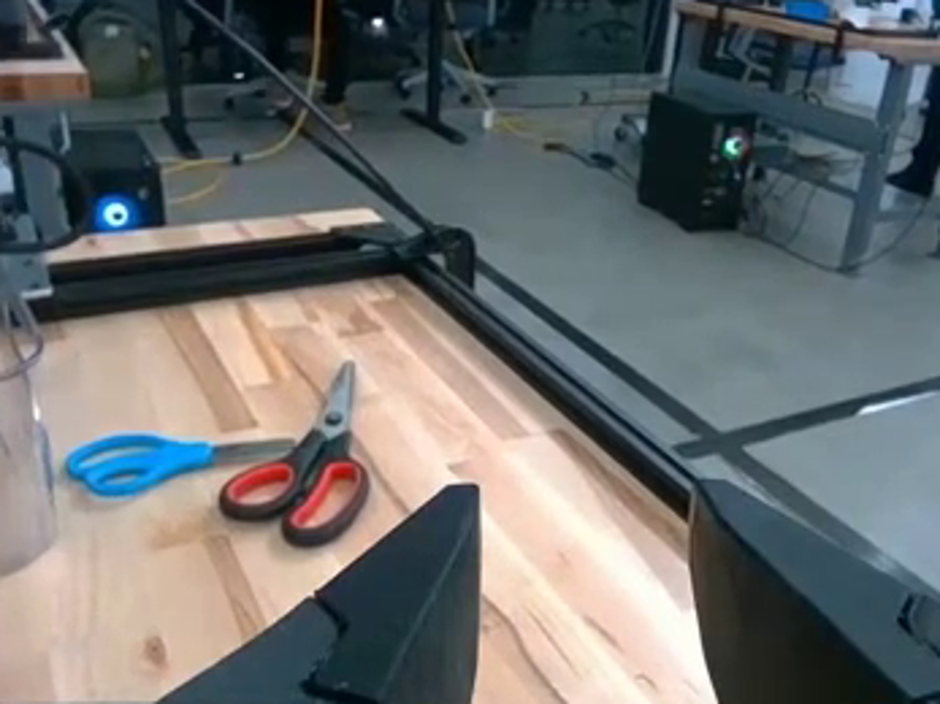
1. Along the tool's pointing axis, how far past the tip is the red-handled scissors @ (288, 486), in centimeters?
33.3
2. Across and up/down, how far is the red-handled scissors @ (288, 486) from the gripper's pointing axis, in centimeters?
left 13.7, then down 16.4
